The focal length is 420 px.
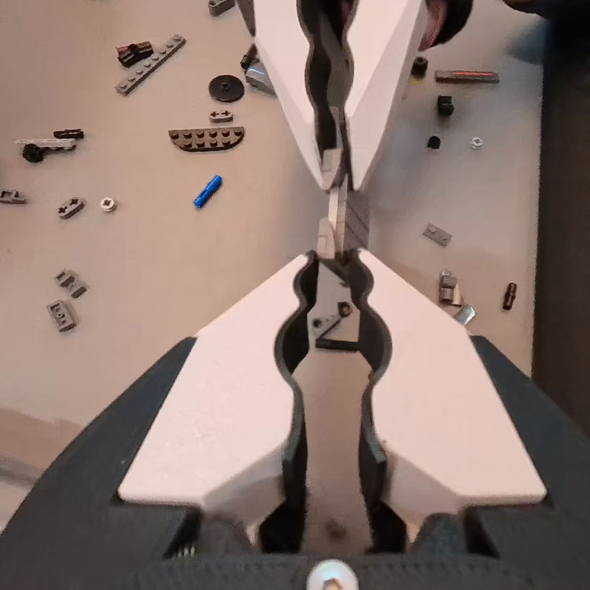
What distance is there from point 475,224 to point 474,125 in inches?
3.24

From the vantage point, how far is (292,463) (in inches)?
2.81

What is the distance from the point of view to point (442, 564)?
49mm

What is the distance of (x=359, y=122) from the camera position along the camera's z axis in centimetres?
14.2

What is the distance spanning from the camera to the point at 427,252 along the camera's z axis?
247 mm

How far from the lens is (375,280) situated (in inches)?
4.45

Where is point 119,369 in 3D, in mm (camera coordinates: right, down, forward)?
(-87, 38, 224)

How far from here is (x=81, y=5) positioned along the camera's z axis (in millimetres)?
330

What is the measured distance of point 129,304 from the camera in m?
0.238

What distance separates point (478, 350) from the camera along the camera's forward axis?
8.7 cm

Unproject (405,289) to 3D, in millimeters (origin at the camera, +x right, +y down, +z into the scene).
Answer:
(30, -1, 109)

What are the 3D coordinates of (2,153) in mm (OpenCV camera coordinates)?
(-176, -86, 278)

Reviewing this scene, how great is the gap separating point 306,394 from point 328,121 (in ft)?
0.431

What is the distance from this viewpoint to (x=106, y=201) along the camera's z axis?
0.260 meters
